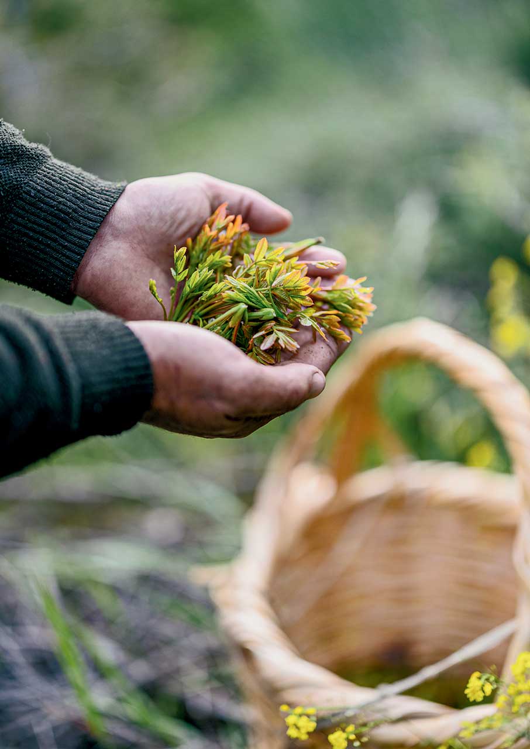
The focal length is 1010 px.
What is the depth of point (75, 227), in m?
0.69
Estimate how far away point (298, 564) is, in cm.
91.7
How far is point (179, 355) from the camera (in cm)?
58.0
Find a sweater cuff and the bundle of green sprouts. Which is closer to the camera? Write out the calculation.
Sweater cuff: pixel (58, 224), depth: about 68.9 cm
Bundle of green sprouts: pixel (259, 291), depth: about 62.2 cm
Compare the depths: 62.2 < 68.9
Answer: bundle of green sprouts
